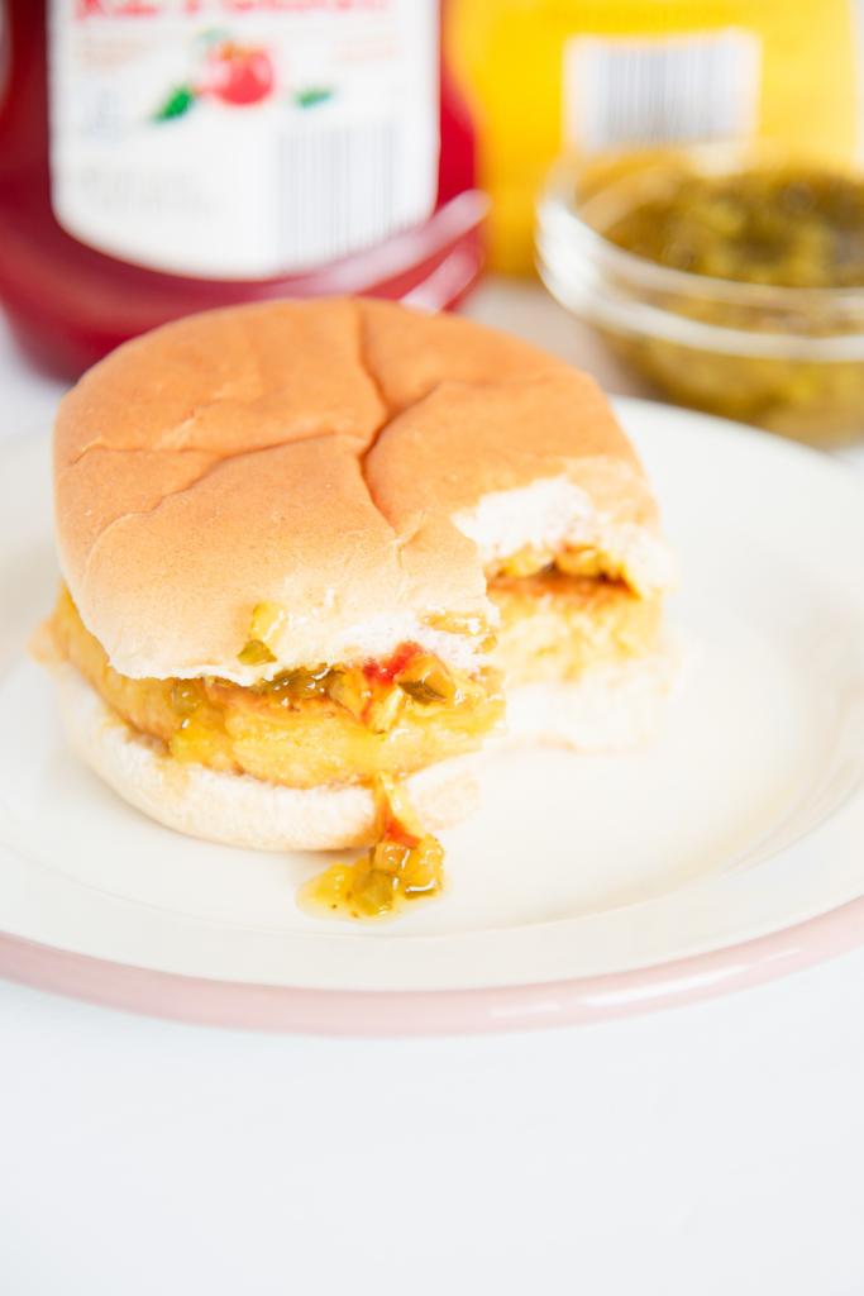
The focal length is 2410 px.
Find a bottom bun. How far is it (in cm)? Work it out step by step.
Location: (242, 792)
Endpoints: (75, 749), (461, 819)
Apparent size = sqrt((461 - 75)**2 + (819 - 749)**2) = 392 px
Physical size ~ 6.3 cm
Depth = focal length * physical size / apparent size = 2410 * 6.3 / 392 = 38.7 cm
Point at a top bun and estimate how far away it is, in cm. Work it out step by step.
Location: (329, 481)
Endpoints: (60, 511), (635, 454)
Apparent size = sqrt((635 - 60)**2 + (511 - 454)**2) = 578 px
Physical size ~ 9.7 cm
Depth = focal length * physical size / apparent size = 2410 * 9.7 / 578 = 40.4 cm
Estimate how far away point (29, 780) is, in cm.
40.3
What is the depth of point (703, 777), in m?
0.410
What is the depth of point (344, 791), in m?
0.387
